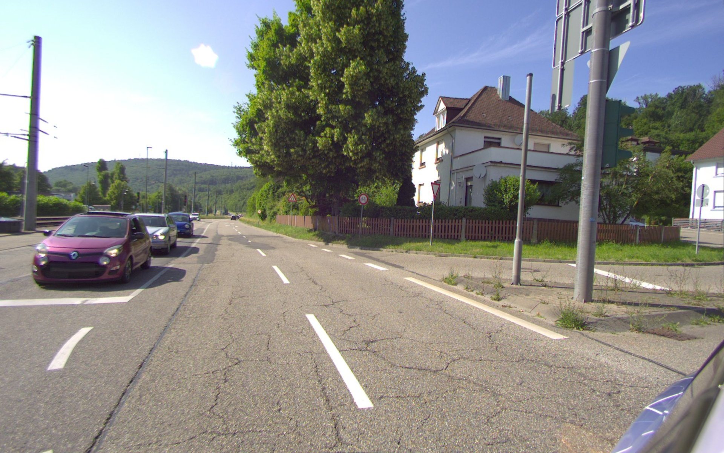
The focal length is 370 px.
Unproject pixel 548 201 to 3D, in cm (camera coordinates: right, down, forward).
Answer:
(1163, -119, 2277)

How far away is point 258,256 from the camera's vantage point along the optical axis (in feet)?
45.5

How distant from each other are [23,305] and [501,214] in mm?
16966

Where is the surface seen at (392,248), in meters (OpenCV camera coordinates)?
(1.61, 1.16, 17.01)

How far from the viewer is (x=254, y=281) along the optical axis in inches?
338

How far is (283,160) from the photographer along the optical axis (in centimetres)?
1911

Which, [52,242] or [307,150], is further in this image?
[307,150]

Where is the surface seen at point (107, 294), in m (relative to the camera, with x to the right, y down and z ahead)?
(-4.64, 1.29, 6.96)

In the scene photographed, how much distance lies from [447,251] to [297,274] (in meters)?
8.00

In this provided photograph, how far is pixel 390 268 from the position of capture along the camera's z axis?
11.0 m

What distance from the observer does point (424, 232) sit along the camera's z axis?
18707 millimetres

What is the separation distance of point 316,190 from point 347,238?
13.6 feet

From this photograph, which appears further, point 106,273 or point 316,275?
point 316,275

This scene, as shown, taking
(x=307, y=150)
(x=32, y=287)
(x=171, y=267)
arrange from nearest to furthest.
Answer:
1. (x=32, y=287)
2. (x=171, y=267)
3. (x=307, y=150)

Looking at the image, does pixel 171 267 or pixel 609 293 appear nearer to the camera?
pixel 609 293

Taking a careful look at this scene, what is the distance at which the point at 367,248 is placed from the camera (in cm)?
1786

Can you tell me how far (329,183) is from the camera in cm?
2087

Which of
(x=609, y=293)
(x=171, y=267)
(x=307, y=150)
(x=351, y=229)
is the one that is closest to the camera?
(x=609, y=293)

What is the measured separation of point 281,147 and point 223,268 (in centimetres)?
950

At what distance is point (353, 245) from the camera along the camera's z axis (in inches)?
738

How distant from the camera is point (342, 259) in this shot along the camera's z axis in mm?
13155

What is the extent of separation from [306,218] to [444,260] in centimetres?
1694

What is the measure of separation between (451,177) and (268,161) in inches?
533
